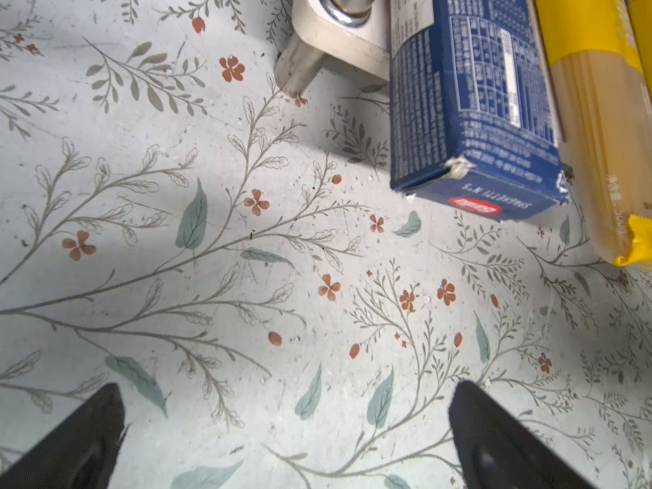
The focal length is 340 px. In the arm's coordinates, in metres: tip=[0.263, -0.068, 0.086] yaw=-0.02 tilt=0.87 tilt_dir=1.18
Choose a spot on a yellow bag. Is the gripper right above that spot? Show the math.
Yellow bag: at (612, 152)
Where the gripper would land: (221, 375)
Offset right in the image ≈ 0.204 m
Offset up in the image ≈ 0.109 m
Image right, in the arm's axes = (cos(yaw), sin(yaw)) = (cos(-0.02), sin(-0.02)) = (1.000, -0.020)
Image up, in the arm's axes = (-sin(yaw), cos(yaw)) = (0.020, 1.000)
Move = offset right × image right + offset up × image up = 0.204 × (1.000, -0.020) + 0.109 × (0.020, 1.000) = (0.206, 0.105) m
Goal = tip + move = (0.263, -0.068) + (0.206, 0.105) = (0.469, 0.037) m
Length of the move = √(0.206² + 0.105²) = 0.231 m
Lined up (within 0.02 m)? 0.231 ≥ 0.02, so no
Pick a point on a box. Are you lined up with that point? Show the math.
Box: at (473, 142)
Where the gripper would land: (221, 375)
Offset right in the image ≈ 0.063 m
Offset up in the image ≈ 0.077 m
Image right, in the arm's axes = (cos(yaw), sin(yaw)) = (cos(-0.02), sin(-0.02)) = (1.000, -0.020)
Image up, in the arm's axes = (-sin(yaw), cos(yaw)) = (0.020, 1.000)
Move = offset right × image right + offset up × image up = 0.063 × (1.000, -0.020) + 0.077 × (0.020, 1.000) = (0.065, 0.076) m
Goal = tip + move = (0.263, -0.068) + (0.065, 0.076) = (0.328, 0.008) m
Length of the move = √(0.065² + 0.076²) = 0.100 m
Lined up (within 0.02 m)? 0.100 ≥ 0.02, so no
